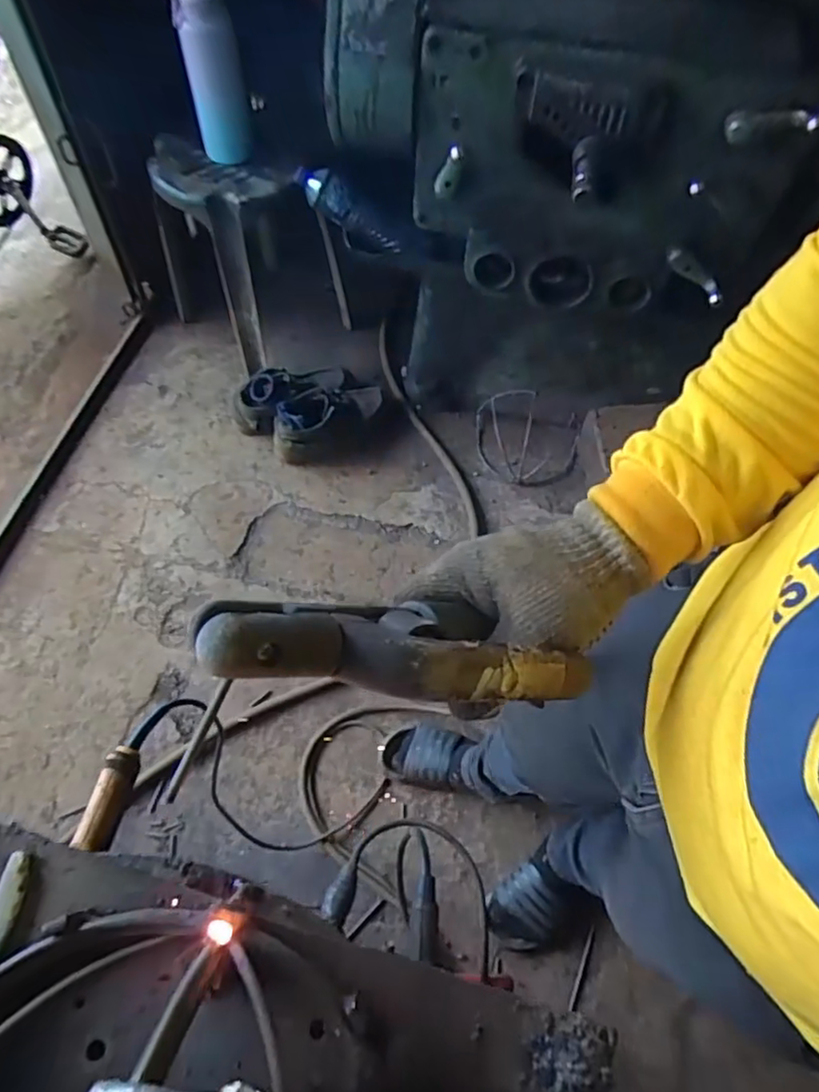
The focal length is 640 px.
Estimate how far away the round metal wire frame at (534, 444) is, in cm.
147.5
